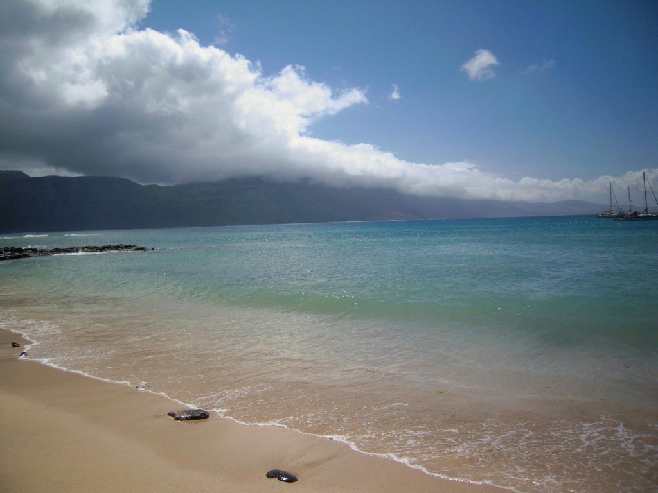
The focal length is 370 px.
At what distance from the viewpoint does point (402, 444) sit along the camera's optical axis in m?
4.78

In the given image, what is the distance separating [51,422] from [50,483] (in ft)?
6.22

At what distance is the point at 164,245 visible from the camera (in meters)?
67.6

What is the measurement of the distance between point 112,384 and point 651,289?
18986 mm

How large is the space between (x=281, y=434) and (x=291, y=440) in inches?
8.9

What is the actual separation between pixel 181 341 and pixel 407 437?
7.15 metres

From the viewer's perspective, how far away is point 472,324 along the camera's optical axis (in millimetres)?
10953

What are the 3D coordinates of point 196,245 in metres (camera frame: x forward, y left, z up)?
(64.88, 23.57, 0.17)

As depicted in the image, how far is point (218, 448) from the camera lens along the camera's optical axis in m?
4.64

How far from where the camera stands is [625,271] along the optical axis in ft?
66.0

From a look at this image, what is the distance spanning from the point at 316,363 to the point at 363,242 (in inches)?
2132

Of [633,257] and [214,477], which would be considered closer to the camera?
[214,477]

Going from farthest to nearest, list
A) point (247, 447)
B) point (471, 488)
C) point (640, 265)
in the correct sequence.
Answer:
point (640, 265), point (247, 447), point (471, 488)

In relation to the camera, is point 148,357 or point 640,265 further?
point 640,265

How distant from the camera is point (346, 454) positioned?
455cm

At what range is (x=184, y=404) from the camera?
6.05 metres

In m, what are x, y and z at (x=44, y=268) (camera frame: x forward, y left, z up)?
(31.48, 24.51, -1.91)

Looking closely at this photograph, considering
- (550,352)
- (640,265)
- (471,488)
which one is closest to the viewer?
(471,488)

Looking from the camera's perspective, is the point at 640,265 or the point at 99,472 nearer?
the point at 99,472

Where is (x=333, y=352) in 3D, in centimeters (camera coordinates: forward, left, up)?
(886, -10, -256)

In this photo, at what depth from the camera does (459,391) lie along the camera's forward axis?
6.45 m

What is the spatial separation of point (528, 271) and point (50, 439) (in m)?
22.5

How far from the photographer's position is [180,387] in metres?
6.81
